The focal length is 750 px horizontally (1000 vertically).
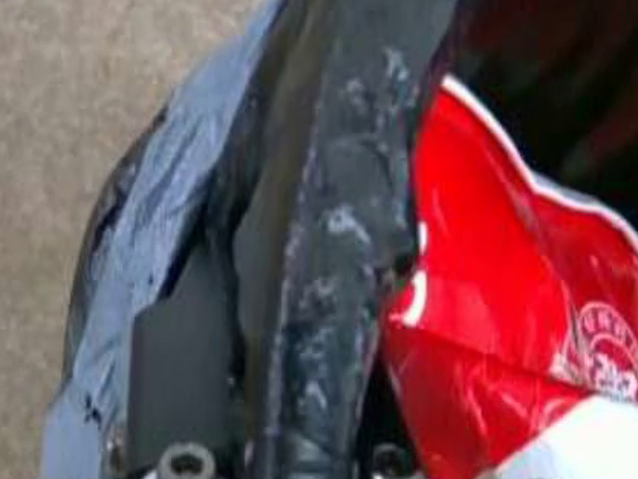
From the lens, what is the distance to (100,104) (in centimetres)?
46.3

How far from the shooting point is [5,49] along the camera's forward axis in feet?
1.417

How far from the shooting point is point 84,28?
0.469 m

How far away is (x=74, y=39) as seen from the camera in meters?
0.463

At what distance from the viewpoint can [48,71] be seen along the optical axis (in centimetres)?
44.6

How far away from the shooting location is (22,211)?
16.28 inches

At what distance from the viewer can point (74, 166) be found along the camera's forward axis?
0.441 m

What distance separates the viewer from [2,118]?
420 millimetres
